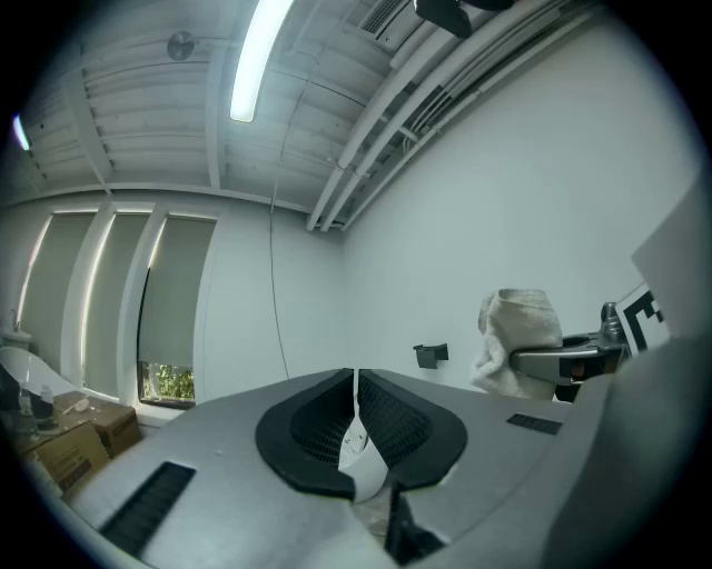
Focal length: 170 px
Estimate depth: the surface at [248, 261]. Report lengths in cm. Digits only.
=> 170.1
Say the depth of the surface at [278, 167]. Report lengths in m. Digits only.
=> 1.593
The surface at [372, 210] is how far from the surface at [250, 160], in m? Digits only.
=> 1.500
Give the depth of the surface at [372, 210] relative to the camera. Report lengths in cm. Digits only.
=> 179.4
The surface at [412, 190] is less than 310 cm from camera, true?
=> Yes
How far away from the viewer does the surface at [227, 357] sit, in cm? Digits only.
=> 131.5
